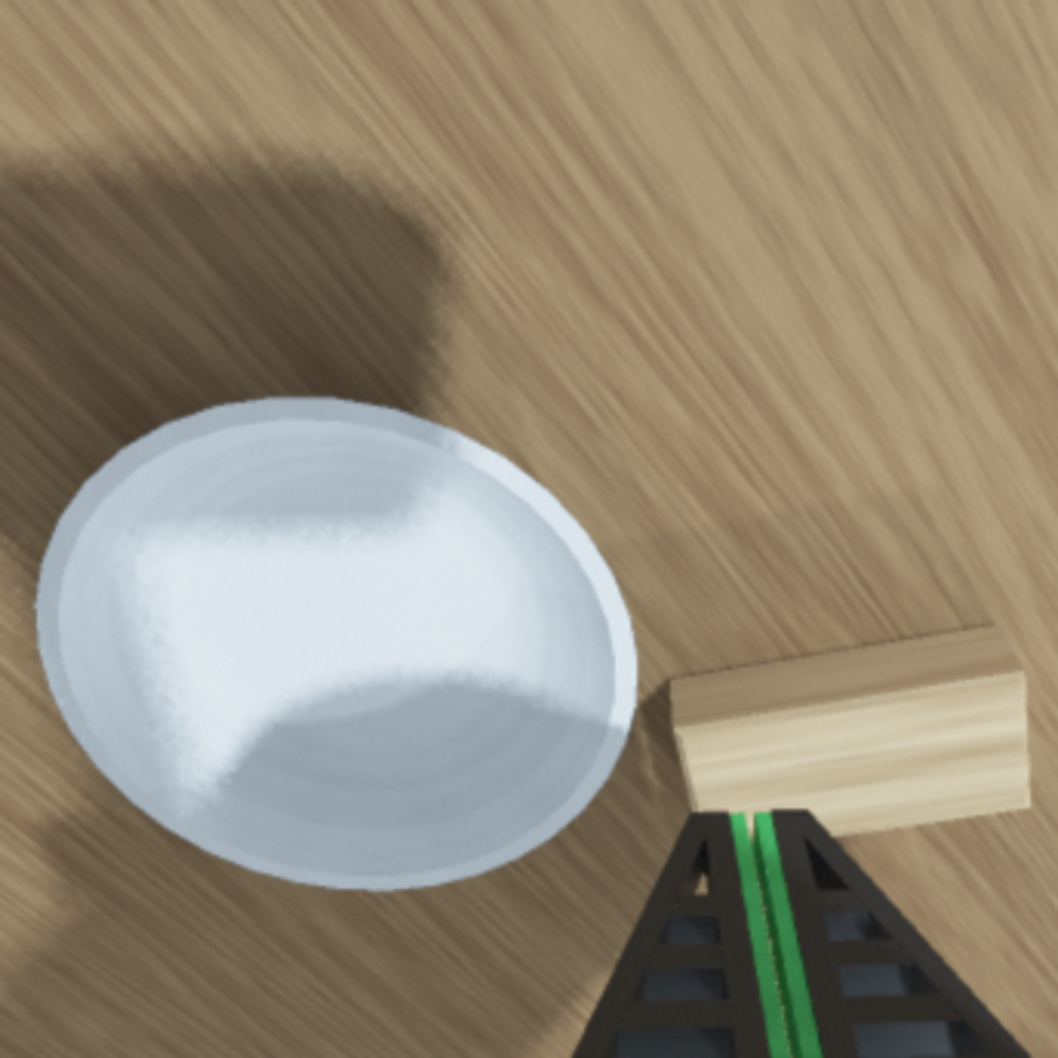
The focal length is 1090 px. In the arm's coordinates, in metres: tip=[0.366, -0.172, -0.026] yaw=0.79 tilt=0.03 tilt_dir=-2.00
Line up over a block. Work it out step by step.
Block: pixel (862, 733)
Spot straight below the gripper: (715, 590)
Offset right in the image ≈ 0.022 m
Offset up in the image ≈ -0.016 m
Image right, in the arm's axes = (cos(yaw), sin(yaw)) = (cos(0.79), sin(0.79)) = (0.704, 0.710)
Image up, in the arm's axes = (-sin(yaw), cos(yaw)) = (-0.710, 0.704)
Move = offset right · image right + offset up · image up = 0.022 · (0.704, 0.710) + (-0.016) · (-0.710, 0.704) = (0.027, 0.004) m
Target = tip + move = (0.366, -0.172) + (0.027, 0.004) = (0.393, -0.168) m
Length of the move = √(0.027² + 0.004²) = 0.027 m
Lined up to begin with (within 0.02 m)? 0.027 ≥ 0.02, so no
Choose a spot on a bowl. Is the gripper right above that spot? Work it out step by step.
Bowl: pixel (336, 644)
Spot straight below the gripper: (715, 590)
Offset right in the image ≈ -0.058 m
Offset up in the image ≈ -0.007 m
Image right, in the arm's axes = (cos(yaw), sin(yaw)) = (cos(0.79), sin(0.79)) = (0.704, 0.710)
Image up, in the arm's axes = (-sin(yaw), cos(yaw)) = (-0.710, 0.704)
Move = offset right · image right + offset up · image up = -0.058 · (0.704, 0.710) + (-0.007) · (-0.710, 0.704) = (-0.036, -0.046) m
Target = tip + move = (0.366, -0.172) + (-0.036, -0.046) = (0.330, -0.218) m
Length of the move = √((-0.036)² + (-0.046)²) = 0.058 m
Lined up (within 0.02 m)? 0.058 ≥ 0.02, so no
